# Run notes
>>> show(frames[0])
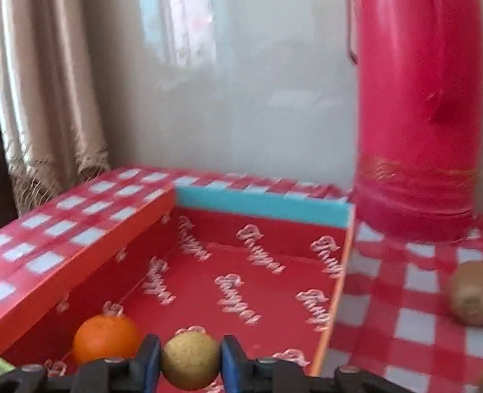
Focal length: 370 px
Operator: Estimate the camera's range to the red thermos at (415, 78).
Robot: Roughly 30.5 cm from the viewpoint.
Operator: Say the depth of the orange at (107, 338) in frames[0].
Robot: 18.9 cm, roughly.
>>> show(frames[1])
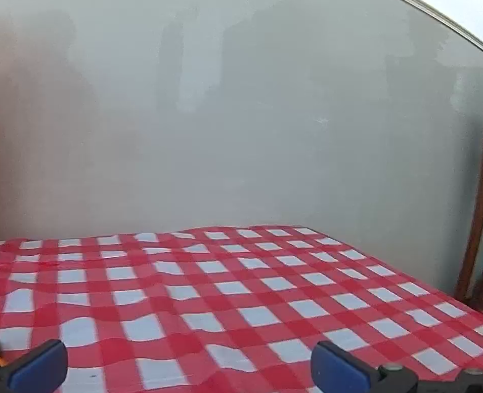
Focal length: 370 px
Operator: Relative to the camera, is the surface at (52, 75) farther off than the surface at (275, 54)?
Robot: No.
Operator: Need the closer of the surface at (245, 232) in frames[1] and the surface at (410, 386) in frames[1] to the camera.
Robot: It looks like the surface at (410, 386) in frames[1] is nearer.
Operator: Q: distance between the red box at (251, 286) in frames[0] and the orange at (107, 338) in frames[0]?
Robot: About 13.2 cm, straight-line.
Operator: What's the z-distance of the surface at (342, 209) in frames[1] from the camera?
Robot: I'd estimate 74.2 cm.
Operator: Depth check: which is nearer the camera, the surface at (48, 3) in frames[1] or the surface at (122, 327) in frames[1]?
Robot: The surface at (122, 327) in frames[1] is the nearer one.
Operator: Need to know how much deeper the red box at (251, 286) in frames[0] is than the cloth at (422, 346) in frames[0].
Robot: The red box at (251, 286) in frames[0] is farther by 7.1 cm.
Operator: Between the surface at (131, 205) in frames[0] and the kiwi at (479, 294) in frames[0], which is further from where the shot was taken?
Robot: The surface at (131, 205) in frames[0].
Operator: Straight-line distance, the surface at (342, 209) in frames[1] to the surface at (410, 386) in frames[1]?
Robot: I get 68.7 cm.
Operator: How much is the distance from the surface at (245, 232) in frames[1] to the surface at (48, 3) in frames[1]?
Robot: roughly 47.5 cm
